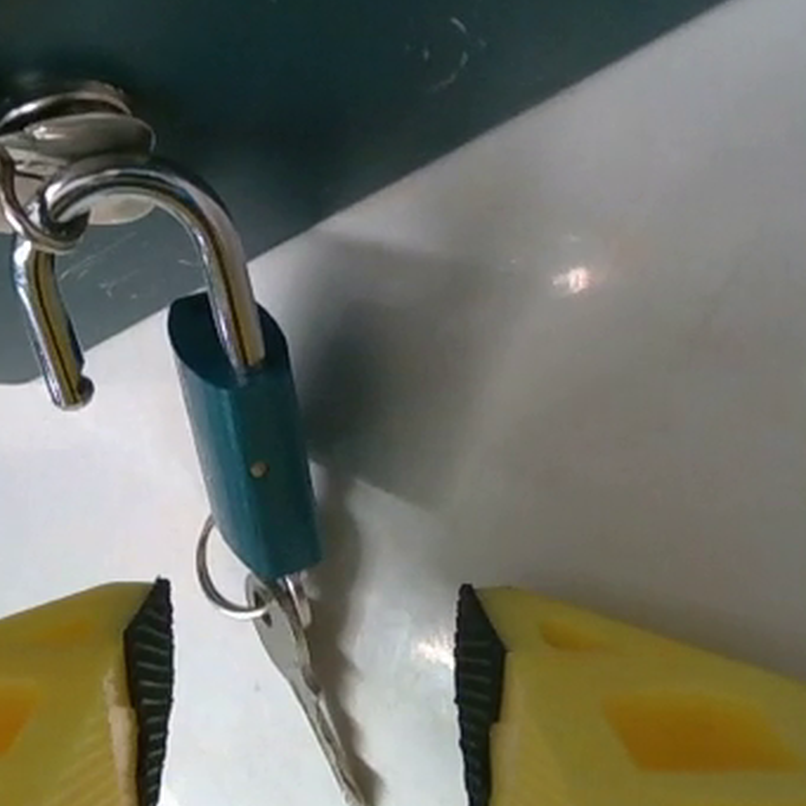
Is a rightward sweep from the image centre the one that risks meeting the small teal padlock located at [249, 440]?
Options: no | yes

no

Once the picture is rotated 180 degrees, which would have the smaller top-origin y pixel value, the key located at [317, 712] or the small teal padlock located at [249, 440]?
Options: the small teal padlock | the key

the key

